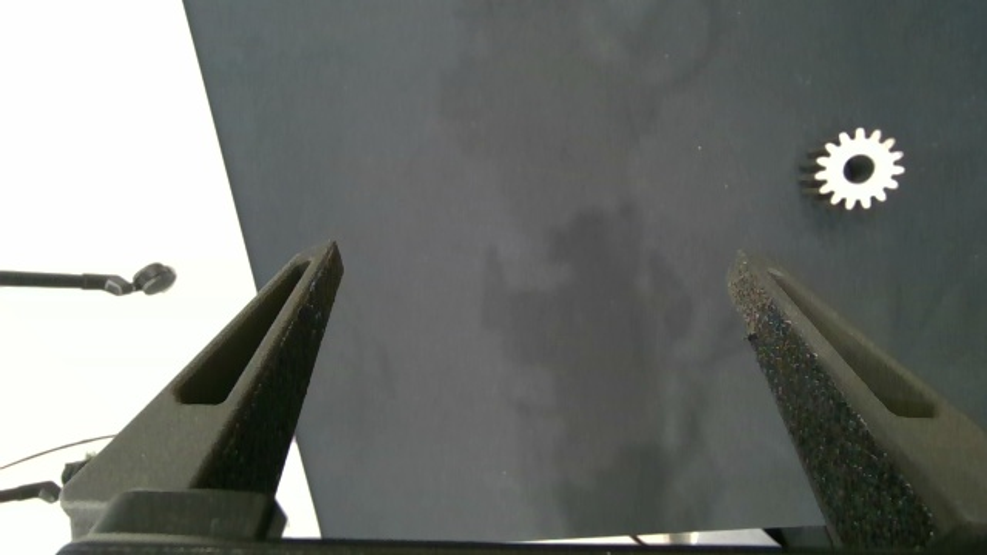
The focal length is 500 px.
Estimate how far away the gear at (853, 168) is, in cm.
25.3
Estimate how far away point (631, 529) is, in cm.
35.0
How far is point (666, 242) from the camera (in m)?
0.317
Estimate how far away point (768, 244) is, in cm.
30.5
